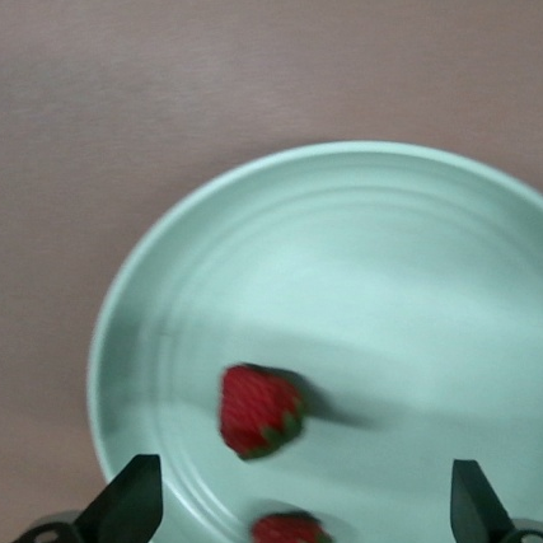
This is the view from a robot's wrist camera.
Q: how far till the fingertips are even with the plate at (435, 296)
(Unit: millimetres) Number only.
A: 22
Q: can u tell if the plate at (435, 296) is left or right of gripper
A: right
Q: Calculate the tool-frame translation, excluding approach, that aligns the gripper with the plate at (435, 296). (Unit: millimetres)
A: 46 to the right / 62 up
